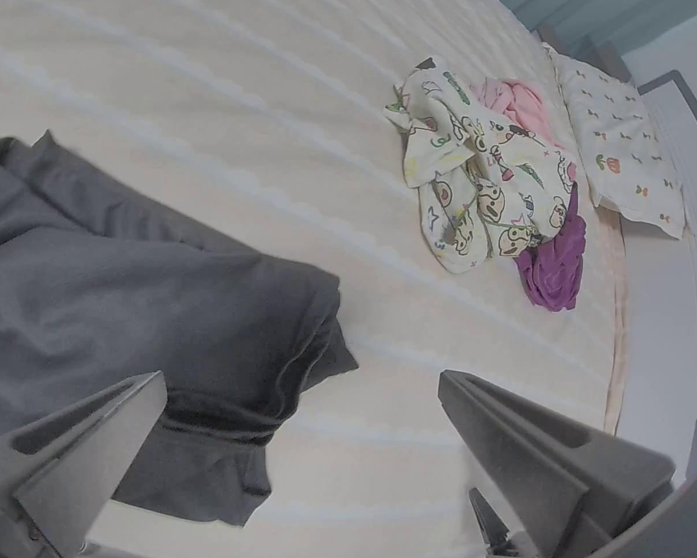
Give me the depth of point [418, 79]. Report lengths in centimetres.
Looks like 28.8 centimetres.
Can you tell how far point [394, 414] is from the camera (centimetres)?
Close to 27.0 centimetres.
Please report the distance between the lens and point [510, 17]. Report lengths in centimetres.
Somewhere near 73.2 centimetres.
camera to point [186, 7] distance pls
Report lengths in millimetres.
The camera is 188 millimetres from point [186, 7].
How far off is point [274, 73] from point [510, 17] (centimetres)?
Roughly 106.2 centimetres in a straight line.
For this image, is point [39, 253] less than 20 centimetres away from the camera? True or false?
true
